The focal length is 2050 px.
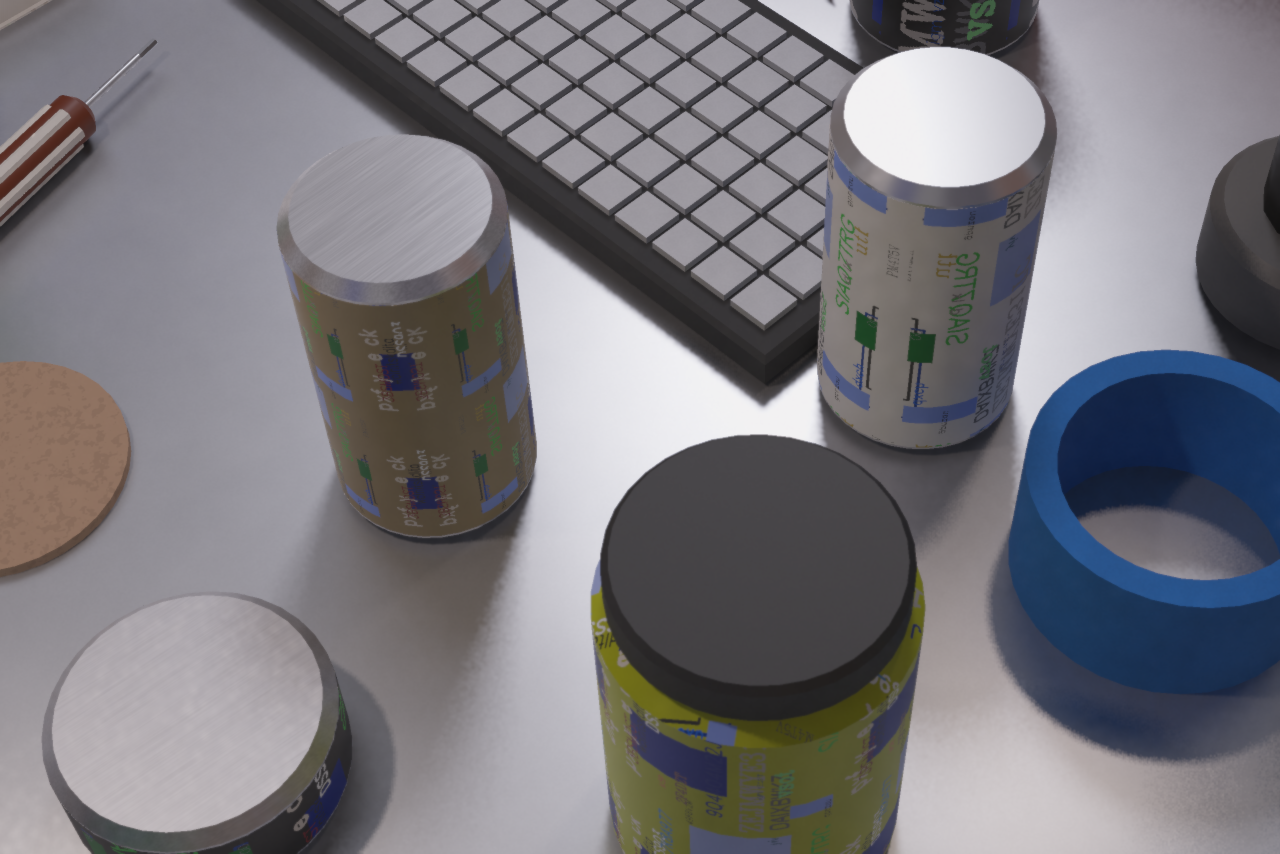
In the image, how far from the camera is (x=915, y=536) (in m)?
0.65

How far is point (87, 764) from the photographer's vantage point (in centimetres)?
57.4

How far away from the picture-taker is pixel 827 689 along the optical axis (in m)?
0.48

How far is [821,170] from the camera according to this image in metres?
0.73

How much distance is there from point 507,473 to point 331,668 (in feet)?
0.30

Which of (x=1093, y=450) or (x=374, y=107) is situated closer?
(x=1093, y=450)

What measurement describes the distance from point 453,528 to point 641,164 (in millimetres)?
163

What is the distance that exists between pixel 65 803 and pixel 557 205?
0.907ft

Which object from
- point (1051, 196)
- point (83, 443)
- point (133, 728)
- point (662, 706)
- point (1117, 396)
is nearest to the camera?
point (662, 706)

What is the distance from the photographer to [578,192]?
73.1 centimetres

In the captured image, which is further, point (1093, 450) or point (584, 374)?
point (584, 374)

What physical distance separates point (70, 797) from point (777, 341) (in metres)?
0.27

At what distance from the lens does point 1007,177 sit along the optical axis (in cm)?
58.1

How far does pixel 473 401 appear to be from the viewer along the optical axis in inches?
23.97

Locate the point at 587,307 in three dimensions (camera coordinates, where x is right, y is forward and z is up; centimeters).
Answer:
(-1.8, 71.7, 4.2)

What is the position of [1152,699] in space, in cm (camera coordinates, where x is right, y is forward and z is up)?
(15.4, 61.4, -8.2)

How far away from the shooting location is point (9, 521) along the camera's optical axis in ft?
2.18
